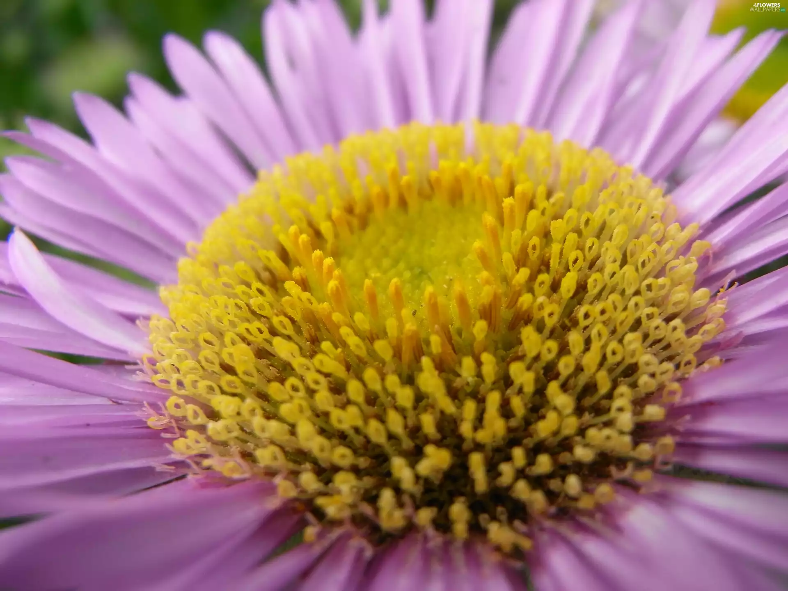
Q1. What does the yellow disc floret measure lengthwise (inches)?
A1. 0.7 inches

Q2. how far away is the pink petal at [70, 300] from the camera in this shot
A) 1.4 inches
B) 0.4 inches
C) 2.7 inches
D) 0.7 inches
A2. A

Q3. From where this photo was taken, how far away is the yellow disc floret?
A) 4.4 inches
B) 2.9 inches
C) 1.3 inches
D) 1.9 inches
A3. C

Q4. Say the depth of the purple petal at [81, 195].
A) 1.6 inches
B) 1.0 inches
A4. A

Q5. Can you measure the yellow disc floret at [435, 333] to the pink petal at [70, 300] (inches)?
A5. 0.5 inches

